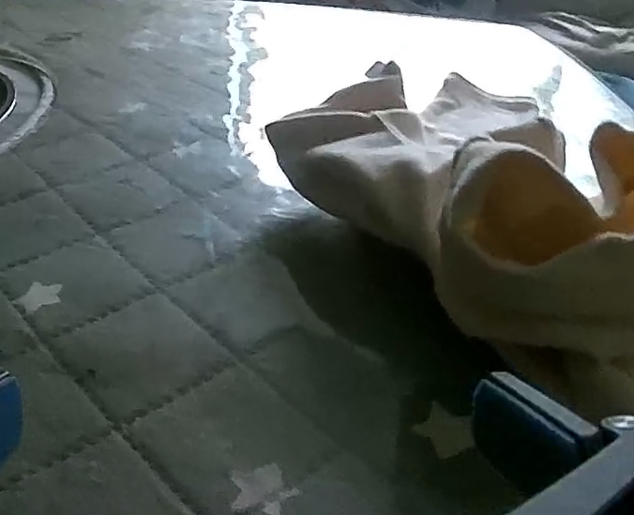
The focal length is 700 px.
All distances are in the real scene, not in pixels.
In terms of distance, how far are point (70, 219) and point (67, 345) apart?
0.301ft

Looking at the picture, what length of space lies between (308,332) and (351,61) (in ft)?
1.16

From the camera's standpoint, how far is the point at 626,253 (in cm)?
20.6

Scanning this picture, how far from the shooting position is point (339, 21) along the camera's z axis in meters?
0.68

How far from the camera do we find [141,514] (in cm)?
19.0

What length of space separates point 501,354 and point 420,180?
0.08m

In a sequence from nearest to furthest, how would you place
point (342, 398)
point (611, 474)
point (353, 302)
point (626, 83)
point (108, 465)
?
point (611, 474) < point (108, 465) < point (342, 398) < point (353, 302) < point (626, 83)

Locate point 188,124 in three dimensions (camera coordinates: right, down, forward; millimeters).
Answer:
(-80, -83, 422)

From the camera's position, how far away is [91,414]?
22.0 centimetres

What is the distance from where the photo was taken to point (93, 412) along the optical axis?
8.72 inches

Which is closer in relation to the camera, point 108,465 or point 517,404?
point 517,404

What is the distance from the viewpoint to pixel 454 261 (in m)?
0.22

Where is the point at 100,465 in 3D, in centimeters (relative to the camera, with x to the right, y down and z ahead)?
(-6.6, 6.6, 20.3)

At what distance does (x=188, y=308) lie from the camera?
10.80 inches

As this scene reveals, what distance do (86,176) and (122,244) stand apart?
7.0 centimetres

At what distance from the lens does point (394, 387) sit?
0.818 ft

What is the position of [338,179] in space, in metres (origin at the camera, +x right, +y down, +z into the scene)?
(0.009, -0.034, 0.300)

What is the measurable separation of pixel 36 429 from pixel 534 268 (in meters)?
0.17

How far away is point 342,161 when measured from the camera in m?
0.30

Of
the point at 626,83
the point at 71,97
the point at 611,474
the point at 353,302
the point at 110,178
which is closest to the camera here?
the point at 611,474

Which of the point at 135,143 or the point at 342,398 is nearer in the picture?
the point at 342,398

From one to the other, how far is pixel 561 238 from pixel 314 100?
29.7 cm

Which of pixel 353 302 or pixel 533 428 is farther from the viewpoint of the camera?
pixel 353 302
